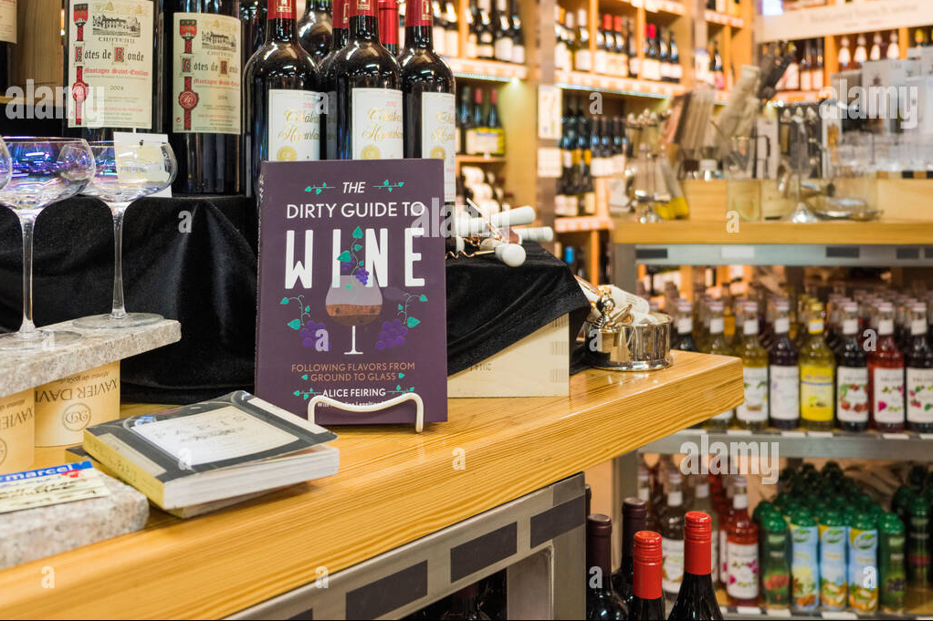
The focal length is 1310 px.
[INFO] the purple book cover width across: 15 centimetres
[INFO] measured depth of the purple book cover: 110 centimetres
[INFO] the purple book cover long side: 22 centimetres
